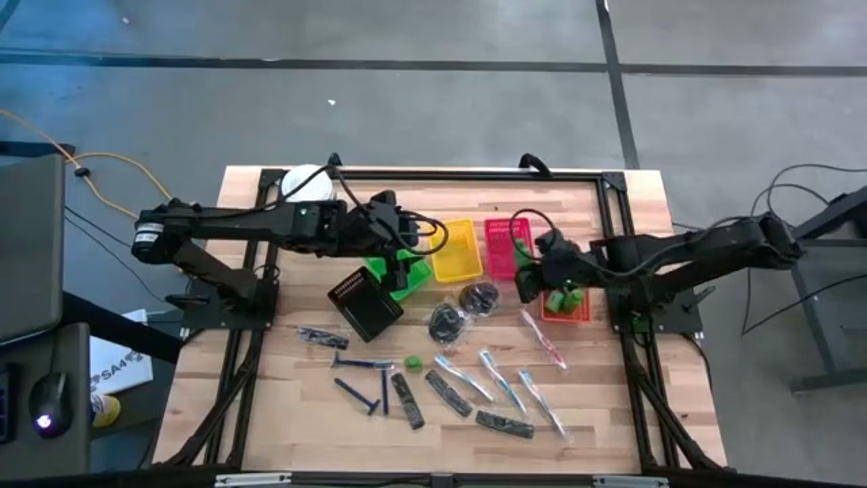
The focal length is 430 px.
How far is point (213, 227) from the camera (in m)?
0.636
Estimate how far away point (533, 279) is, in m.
0.802
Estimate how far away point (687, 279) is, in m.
0.836
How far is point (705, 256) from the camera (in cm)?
69.7
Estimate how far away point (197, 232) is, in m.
0.639
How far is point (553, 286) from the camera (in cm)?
82.8
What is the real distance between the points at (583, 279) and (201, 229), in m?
0.603
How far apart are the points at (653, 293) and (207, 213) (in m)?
0.837
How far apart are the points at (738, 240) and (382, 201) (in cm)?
58.2
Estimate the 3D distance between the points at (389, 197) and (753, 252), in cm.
60.3
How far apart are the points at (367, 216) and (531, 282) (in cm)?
34.2
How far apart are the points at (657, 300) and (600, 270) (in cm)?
25.8
